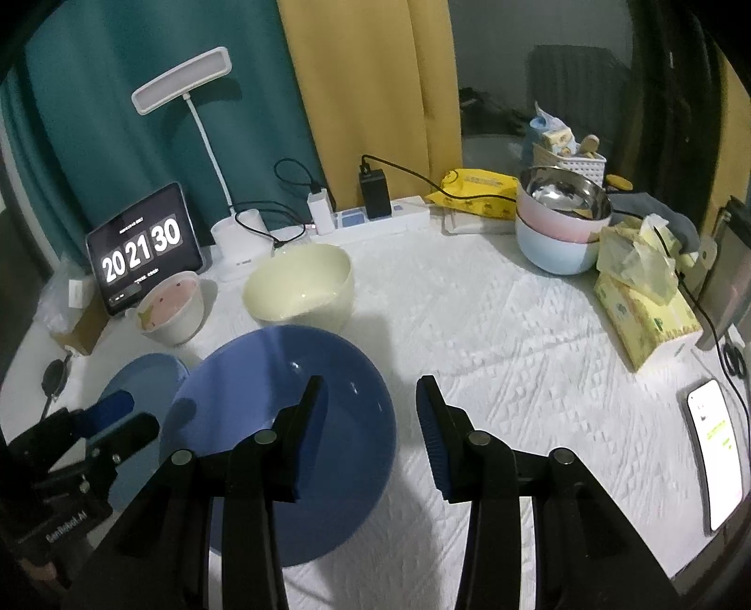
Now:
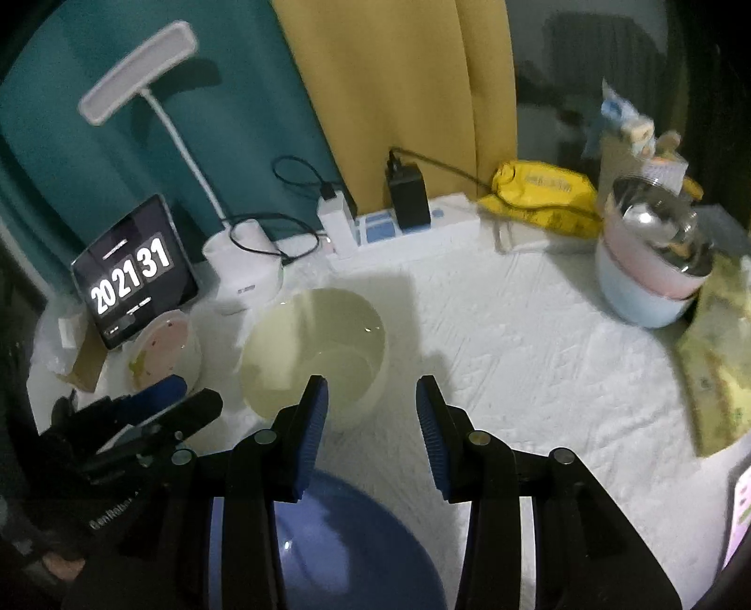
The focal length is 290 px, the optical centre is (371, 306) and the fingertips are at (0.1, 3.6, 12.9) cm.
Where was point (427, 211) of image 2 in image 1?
[389, 205]
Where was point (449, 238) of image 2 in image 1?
[405, 224]
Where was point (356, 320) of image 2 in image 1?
[332, 265]
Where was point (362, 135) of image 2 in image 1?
[343, 145]
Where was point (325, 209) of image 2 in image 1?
[312, 199]
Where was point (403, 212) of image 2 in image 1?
[370, 205]
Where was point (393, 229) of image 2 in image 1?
[363, 218]
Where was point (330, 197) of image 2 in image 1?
[317, 192]
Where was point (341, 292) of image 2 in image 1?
[322, 245]
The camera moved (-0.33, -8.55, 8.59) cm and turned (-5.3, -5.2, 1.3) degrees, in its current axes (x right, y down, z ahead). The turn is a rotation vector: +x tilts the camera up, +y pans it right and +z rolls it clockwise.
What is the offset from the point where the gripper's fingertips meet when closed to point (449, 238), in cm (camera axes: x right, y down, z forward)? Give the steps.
Match in image 1: (405, 224)
Lens distortion: small
Corrected for the turn = (405, 224) rotated by (5.3, 5.2, -1.3) degrees = (431, 192)
Disparity in y = 192 − 238 = -46 px
Pixels from centre = 192 − 306 = -114 px
Depth = (focal length × move down − pixels from centre × move ahead) ÷ disparity = (290 × (-8.55) − (-114) × 8.59) ÷ (-46) = (-2479.5 − (-979.26)) ÷ (-46) = -1500.24 ÷ (-46) = 32.6 cm
Right of the camera ≈ 9.1 cm
Down from the camera ≈ -8.0 cm
From the fingertips = (right, down, depth) − fingertips = (9.1, -8.0, 32.6) − (0.1, 3.6, 12.9) = (9.0, -11.6, 19.7) cm
Is that point where the fingertips would close? no
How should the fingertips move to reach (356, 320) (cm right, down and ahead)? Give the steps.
Match in image 1: (332, 265)
Lens distortion: small
Corrected for the turn = (332, 265) rotated by (5.3, 5.2, -1.3) degrees = (357, 238)
Disparity in y = 238 − 320 = -82 px
Pixels from centre = 238 − 306 = -68 px
Depth = (focal length × move down − pixels from centre × move ahead) ÷ disparity = (290 × (-8.55) − (-68) × 8.59) ÷ (-82) = (-2479.5 − (-584.12)) ÷ (-82) = -1895.38 ÷ (-82) = 23.1 cm
Right of the camera = (x − centre x) × depth ÷ focal length = (356 − 371) × 23.1 ÷ 290 = -1.2 cm
Down from the camera = (y − centre y) × depth ÷ focal length = (320 − 306) × 23.1 ÷ 290 = 1.1 cm
From the fingertips = (right, down, depth) − fingertips = (-1.2, 1.1, 23.1) − (0.1, 3.6, 12.9) = (-1.3, -2.5, 10.2) cm
Is that point where the fingertips would close? no
